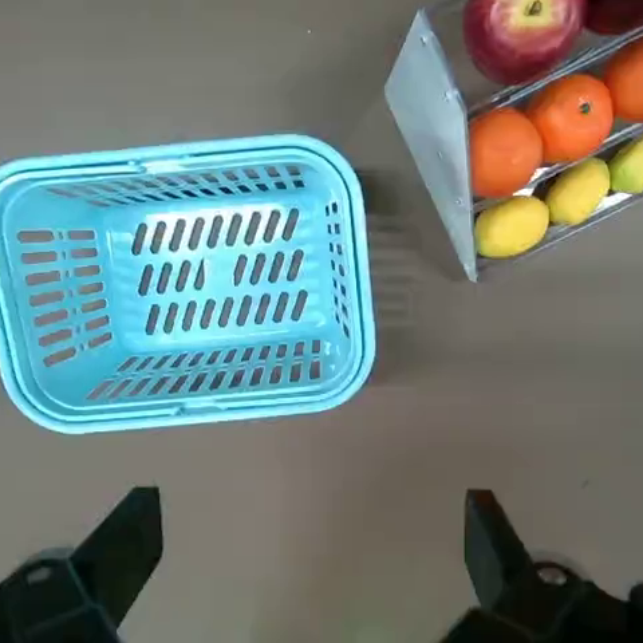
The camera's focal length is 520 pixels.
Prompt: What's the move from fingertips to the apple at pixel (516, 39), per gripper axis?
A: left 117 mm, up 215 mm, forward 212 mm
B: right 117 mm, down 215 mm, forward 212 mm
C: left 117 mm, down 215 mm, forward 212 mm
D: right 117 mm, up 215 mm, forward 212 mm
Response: D

